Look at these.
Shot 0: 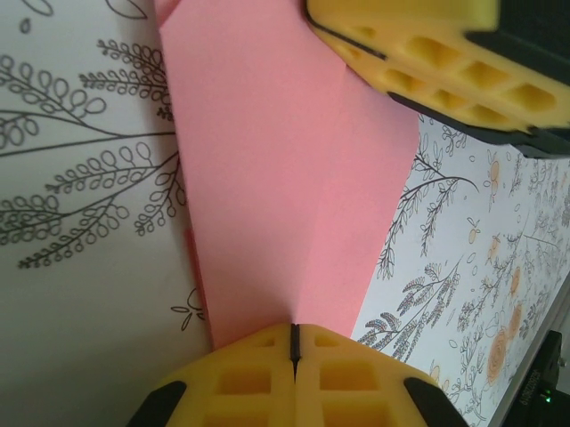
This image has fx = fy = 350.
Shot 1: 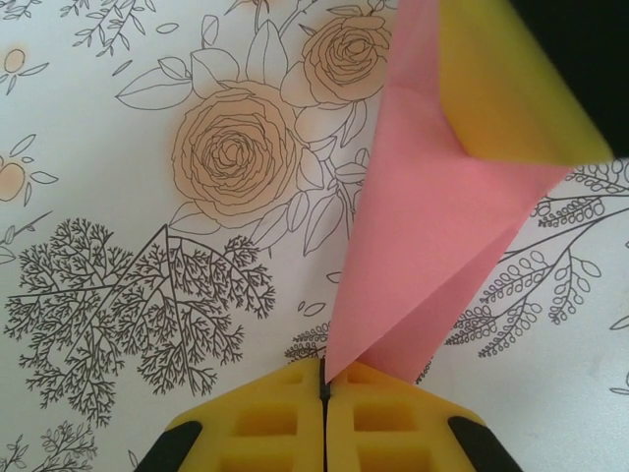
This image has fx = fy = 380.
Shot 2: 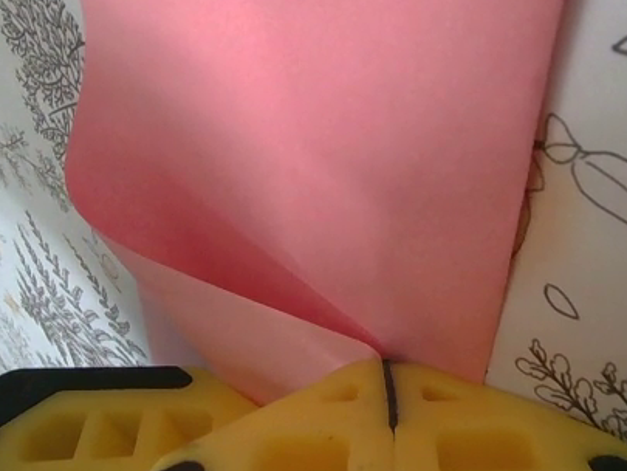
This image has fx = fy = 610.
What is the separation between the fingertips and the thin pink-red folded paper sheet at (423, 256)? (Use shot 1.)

1.5 inches

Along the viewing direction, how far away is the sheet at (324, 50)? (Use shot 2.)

2.8 inches

